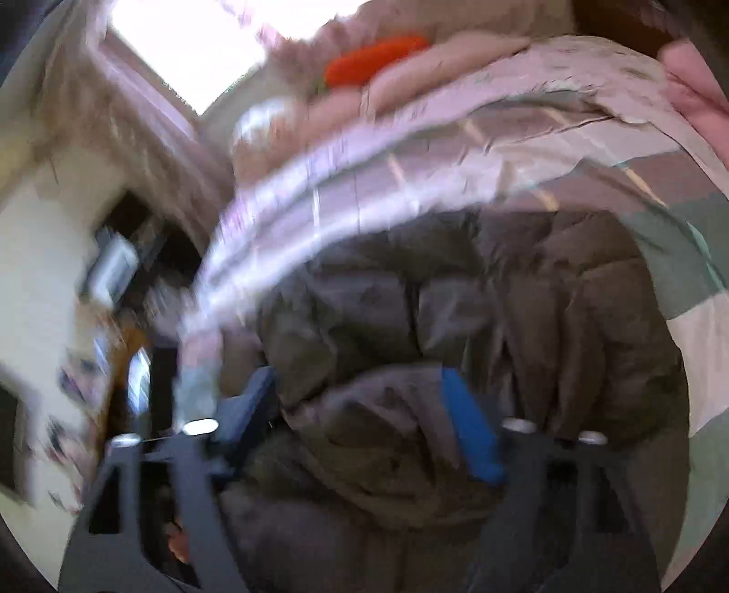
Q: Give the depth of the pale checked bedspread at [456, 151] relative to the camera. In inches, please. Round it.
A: Around 19 in.
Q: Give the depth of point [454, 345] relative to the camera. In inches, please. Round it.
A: Around 7 in.
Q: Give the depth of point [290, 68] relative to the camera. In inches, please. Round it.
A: Around 38 in.
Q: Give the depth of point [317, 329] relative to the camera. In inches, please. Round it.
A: Around 9 in.
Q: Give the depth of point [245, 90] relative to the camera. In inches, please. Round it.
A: Around 42 in.
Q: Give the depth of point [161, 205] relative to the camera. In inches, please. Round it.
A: Around 51 in.
